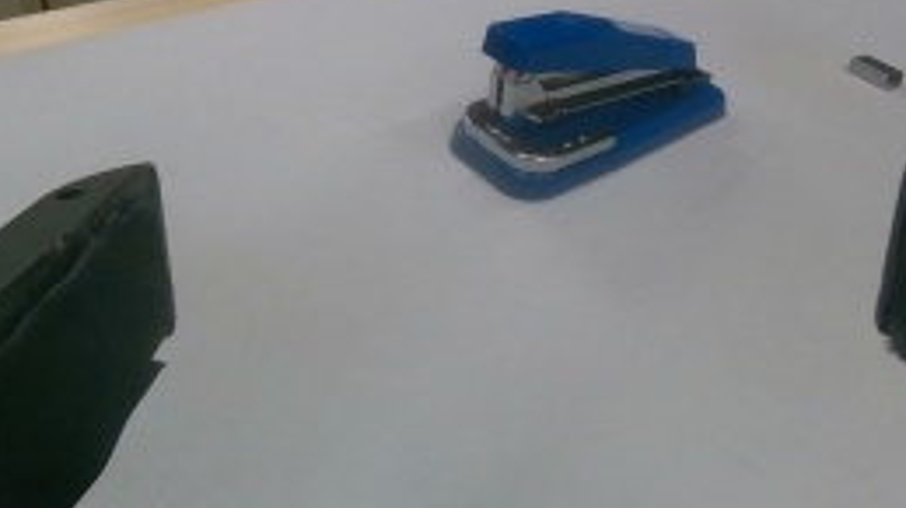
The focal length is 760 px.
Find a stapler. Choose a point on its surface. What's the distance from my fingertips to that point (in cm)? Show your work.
Where the fingertips would meet: pixel (509, 194), depth ≈ 11.4 cm
Stapler: pixel (599, 89), depth ≈ 32.7 cm
Ahead = object depth − fingertip depth = 32.7 − 11.4 = 21.3 cm
Right of the fingertips ≈ 5.7 cm
Down from the fingertips ≈ -3.1 cm
Distance = √(ahead² + right² + down²) = √(21.3² + 5.7² + (-3.1)²) = 22.3 cm
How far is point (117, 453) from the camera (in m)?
0.197
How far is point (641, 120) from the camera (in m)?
0.333
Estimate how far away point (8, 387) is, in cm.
6.1
